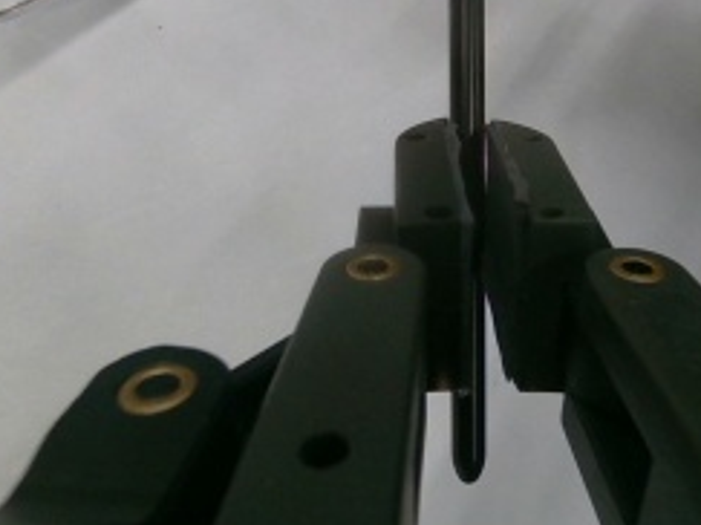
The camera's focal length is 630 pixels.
1. Compare the depth of the surface at (546,445) and the surface at (315,183). Which is farther?
(a) the surface at (546,445)
(b) the surface at (315,183)
b
2. How far back from the lens is the surface at (7,298)?
(a) 0.299 m
(b) 0.476 m
(c) 0.188 m
(d) 0.118 m
c
3. Need depth of the surface at (33,206) from the camera.
(a) 0.097 m
(b) 0.903 m
(c) 0.204 m
(d) 0.429 m
c
4. Would the surface at (87,10) be more than 0.48 m from the camera in this shot?
(a) Yes
(b) No
b
5. Estimate the camera's range to the surface at (56,390).
(a) 0.038 m
(b) 0.063 m
(c) 0.175 m
(d) 0.105 m
c
6. Estimate the real-world distance between the surface at (56,390) and the surface at (546,445).
(a) 0.132 m
(b) 0.214 m
a
7. Let me know the depth of the surface at (327,353).
(a) 0.034 m
(b) 0.066 m
b
